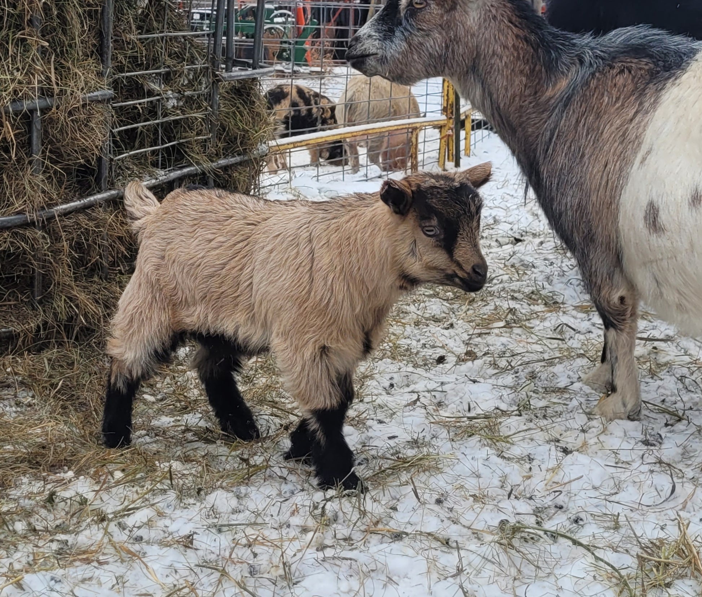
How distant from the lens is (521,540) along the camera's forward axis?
131 inches

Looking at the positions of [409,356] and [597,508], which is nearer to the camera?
[597,508]

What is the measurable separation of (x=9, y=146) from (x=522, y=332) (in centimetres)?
338

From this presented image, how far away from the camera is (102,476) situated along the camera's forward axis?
3746 mm

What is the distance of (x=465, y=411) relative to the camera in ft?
15.1

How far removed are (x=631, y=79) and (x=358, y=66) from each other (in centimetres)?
154

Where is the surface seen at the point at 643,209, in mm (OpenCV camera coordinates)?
(1288, -390, 3783)

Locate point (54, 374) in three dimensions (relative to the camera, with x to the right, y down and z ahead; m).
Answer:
(-1.65, 0.42, 4.78)

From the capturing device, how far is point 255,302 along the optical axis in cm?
378

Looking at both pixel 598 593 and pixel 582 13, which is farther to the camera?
pixel 582 13

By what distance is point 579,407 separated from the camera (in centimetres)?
462

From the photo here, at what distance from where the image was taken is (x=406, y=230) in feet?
11.6

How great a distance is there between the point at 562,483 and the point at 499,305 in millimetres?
2621

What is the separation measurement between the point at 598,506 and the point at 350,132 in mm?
5732

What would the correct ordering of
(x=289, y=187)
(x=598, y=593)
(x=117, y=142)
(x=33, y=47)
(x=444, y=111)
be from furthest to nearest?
1. (x=444, y=111)
2. (x=289, y=187)
3. (x=117, y=142)
4. (x=33, y=47)
5. (x=598, y=593)

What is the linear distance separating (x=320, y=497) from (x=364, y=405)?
1116 millimetres

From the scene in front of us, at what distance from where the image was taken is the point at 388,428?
173 inches

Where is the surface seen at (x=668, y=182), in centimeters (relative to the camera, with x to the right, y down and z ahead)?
(135, -49, 366)

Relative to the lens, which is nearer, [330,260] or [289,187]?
[330,260]

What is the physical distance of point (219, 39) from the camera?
564cm

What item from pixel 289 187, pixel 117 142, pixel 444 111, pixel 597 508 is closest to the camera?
pixel 597 508

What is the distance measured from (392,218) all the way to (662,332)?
2.94 meters

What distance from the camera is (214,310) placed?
12.7ft
